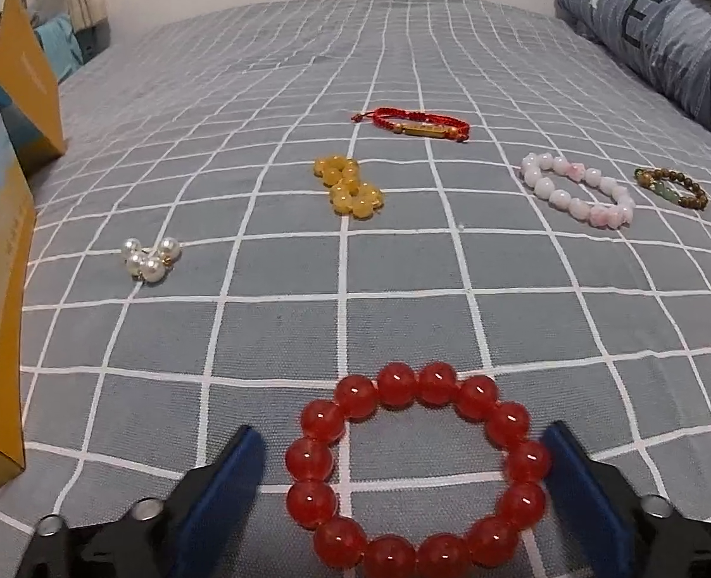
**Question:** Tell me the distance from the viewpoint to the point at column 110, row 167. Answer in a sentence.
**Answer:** The point at column 110, row 167 sits 10.5 in from the camera.

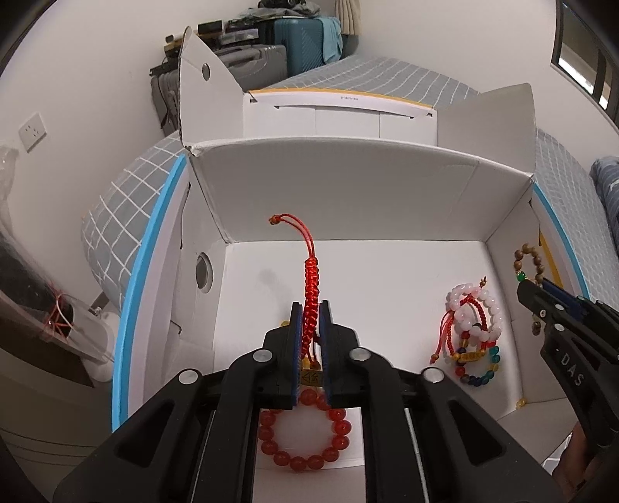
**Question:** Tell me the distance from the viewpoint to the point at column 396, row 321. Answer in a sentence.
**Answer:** The point at column 396, row 321 sits 7.9 in from the camera.

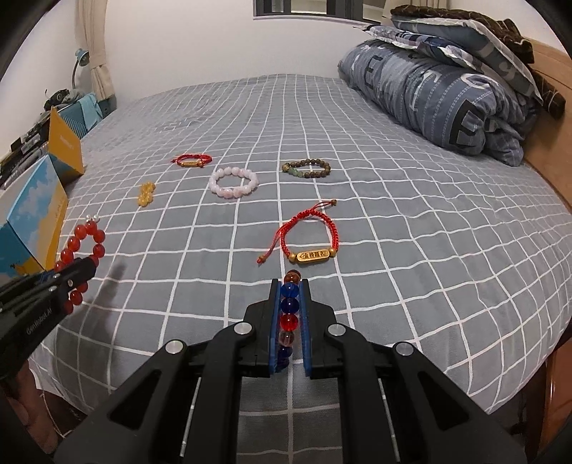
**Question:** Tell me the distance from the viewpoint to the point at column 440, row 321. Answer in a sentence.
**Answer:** The point at column 440, row 321 sits 5.6 in from the camera.

